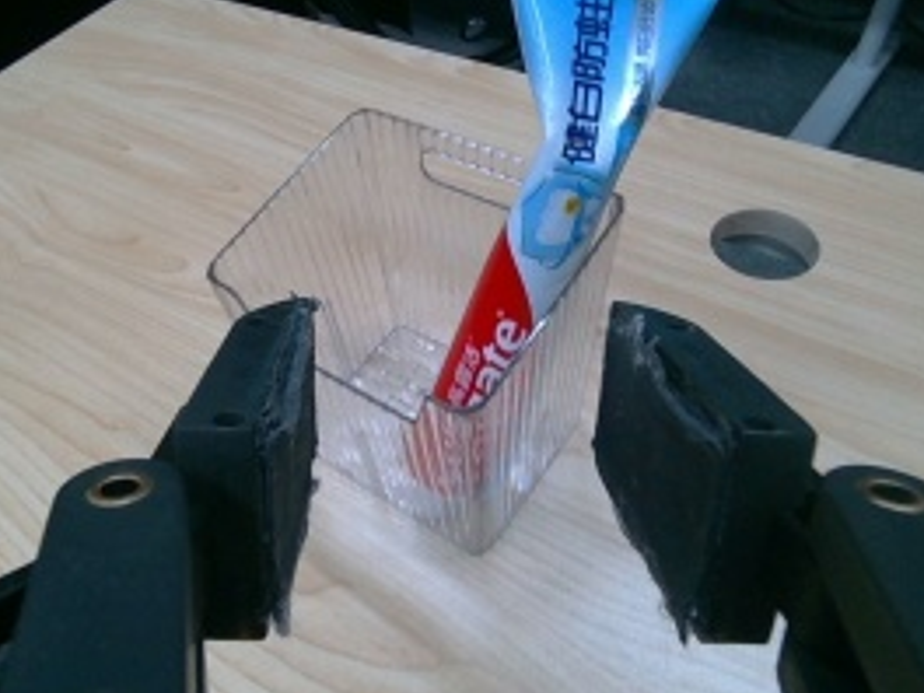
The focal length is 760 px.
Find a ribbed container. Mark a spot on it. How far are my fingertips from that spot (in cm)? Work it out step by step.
Where the fingertips would meet: pixel (457, 380), depth: about 11.2 cm
Ribbed container: pixel (369, 236), depth: about 31.6 cm
Forward = object depth - fingertip depth = 31.6 - 11.2 = 20.4 cm
Right of the fingertips: about -2.1 cm
Down from the fingertips: about -4.8 cm
Total distance = sqrt(forward^2 + right^2 + down^2) = sqrt(20.4^2 + (-2.1)^2 + (-4.8)^2) = 21.1 cm
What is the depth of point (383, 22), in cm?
158.9
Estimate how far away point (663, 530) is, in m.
0.084
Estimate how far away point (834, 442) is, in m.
0.299
